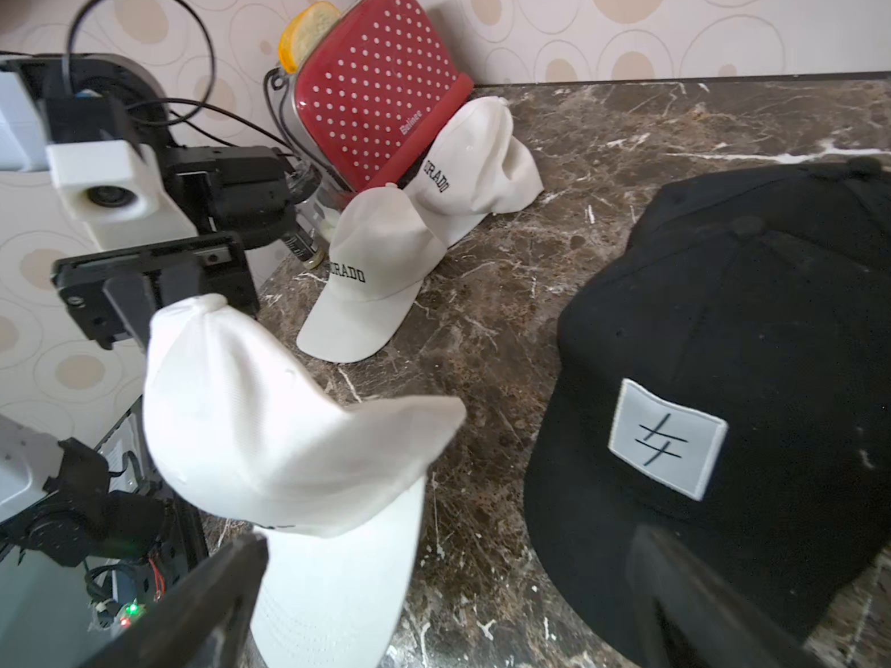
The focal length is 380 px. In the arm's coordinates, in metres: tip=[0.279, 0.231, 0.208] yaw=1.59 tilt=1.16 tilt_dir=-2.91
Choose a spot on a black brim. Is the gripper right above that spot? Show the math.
Black brim: at (585, 515)
Going straight down, the gripper lands at: (586, 604)
Gap right in the image ~ 0.010 m
Gap up in the image ~ 0.043 m
Image right, in the arm's axes = (cos(yaw), sin(yaw)) = (cos(1.59), sin(1.59)) = (-0.019, 1.000)
Image up, in the arm's axes = (-sin(yaw), cos(yaw)) = (-1.000, -0.019)
Move = gap right * image right + gap up * image up = 0.010 * (-0.019, 1.000) + 0.043 * (-1.000, -0.019) = (-0.043, 0.009) m
Goal = tip + move = (0.279, 0.231) + (-0.043, 0.009) = (0.236, 0.240) m
Distance to move = sqrt((-0.043)**2 + 0.009**2) = 0.044 m
Lined up (within 0.02 m)? 0.044 >= 0.02, so no
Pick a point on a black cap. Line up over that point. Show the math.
Black cap: at (771, 392)
Going straight down, the gripper lands at: (586, 604)
Gap right in the image ~ 0.105 m
Gap up in the image ~ 0.063 m
Image right, in the arm's axes = (cos(yaw), sin(yaw)) = (cos(1.59), sin(1.59)) = (-0.019, 1.000)
Image up, in the arm's axes = (-sin(yaw), cos(yaw)) = (-1.000, -0.019)
Move = gap right * image right + gap up * image up = 0.105 * (-0.019, 1.000) + 0.063 * (-1.000, -0.019) = (-0.065, 0.104) m
Goal = tip + move = (0.279, 0.231) + (-0.065, 0.104) = (0.214, 0.335) m
Distance to move = sqrt((-0.065)**2 + 0.104**2) = 0.123 m
Lined up to begin with (within 0.02 m)? 0.123 >= 0.02, so no
